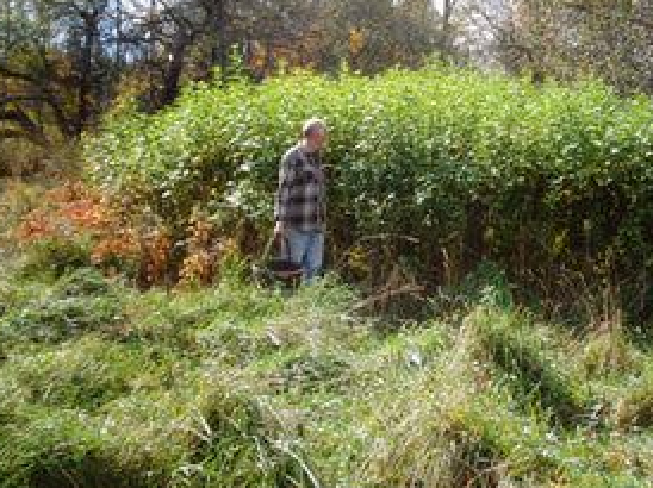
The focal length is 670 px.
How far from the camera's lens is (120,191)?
9.23 m

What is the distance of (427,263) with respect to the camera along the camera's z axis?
6.61 metres

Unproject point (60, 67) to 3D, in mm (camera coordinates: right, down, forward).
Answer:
(-7248, -4922, 21188)

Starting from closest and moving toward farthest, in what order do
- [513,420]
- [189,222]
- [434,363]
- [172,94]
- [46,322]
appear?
[513,420], [434,363], [46,322], [189,222], [172,94]

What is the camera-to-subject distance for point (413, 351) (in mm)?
4453

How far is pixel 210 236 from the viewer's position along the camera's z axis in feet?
25.8

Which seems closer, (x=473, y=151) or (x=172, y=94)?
(x=473, y=151)

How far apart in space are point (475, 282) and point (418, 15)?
1877 centimetres

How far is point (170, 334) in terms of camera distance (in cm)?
511

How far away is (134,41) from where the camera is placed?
66.3 ft

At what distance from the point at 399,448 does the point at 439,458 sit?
24cm

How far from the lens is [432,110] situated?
7.04 meters

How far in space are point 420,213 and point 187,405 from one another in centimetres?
349

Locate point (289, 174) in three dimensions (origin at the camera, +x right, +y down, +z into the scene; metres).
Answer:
(-0.30, -0.64, 6.59)

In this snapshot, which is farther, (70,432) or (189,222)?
(189,222)

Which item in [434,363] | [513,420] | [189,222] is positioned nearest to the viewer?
[513,420]

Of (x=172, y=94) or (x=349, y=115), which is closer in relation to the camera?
(x=349, y=115)

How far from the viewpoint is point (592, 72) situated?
32.3 feet

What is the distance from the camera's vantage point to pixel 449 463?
9.78 feet

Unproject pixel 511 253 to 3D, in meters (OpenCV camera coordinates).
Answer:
(1.84, 0.09, 6.37)

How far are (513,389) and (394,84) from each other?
494 centimetres

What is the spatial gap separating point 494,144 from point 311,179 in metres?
1.81

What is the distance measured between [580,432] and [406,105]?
4598mm
